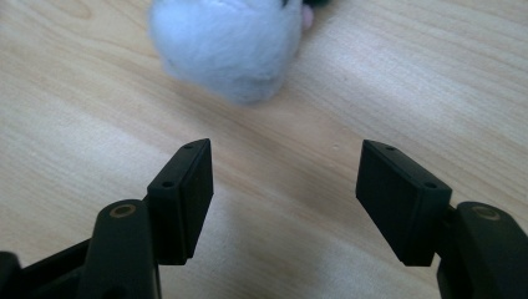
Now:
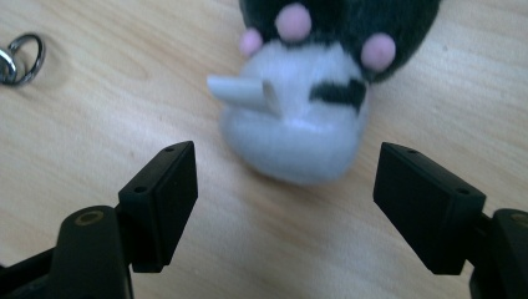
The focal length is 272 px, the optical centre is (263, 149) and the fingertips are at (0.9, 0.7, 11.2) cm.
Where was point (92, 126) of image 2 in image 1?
[29, 67]
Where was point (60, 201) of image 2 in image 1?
out of view
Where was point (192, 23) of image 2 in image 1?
out of view
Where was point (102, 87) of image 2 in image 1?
[42, 26]
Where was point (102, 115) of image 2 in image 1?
[40, 55]
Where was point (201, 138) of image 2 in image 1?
[147, 79]
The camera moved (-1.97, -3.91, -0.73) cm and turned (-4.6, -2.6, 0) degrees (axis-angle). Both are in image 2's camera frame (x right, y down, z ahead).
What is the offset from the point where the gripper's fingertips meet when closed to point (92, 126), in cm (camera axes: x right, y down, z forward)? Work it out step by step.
In image 1: (29, 67)
Lens distortion: small
Corrected for the turn = (29, 67) rotated by (4.6, 2.6, 0) degrees = (44, 46)
Parallax in y = 46 - 126 = -80 px
Pixels from centre = 46 - 149 = -103 px
Depth = (focal length * move down - pixels from centre * move ahead) / parallax = (272 * (-3.91) - (-103) * (-0.73)) / (-80) = (-1063.52 - 75.19) / (-80) = -1138.71 / (-80) = 14.2 cm
Right of the camera = (x - centre x) * depth / focal length = (92 - 263) * 14.2 / 272 = -8.9 cm
Down from the camera = (y - centre y) * depth / focal length = (126 - 149) * 14.2 / 272 = -1.2 cm
Offset = (right, down, depth) - fingertips = (-8.9, -1.2, 14.2) - (0.9, 0.7, 11.2) = (-9.8, -1.9, 3.0) cm
Between the fingers? no
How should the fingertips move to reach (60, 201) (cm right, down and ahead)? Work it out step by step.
In image 1: out of view, so can't triangulate
Depth ~ 14.8 cm
Right of the camera ~ -11.2 cm
Down from the camera ~ 2.9 cm
Offset = (right, down, depth) - fingertips = (-11.2, 2.9, 14.8) - (0.9, 0.7, 11.2) = (-12.1, 2.2, 3.6) cm
Between the fingers? no
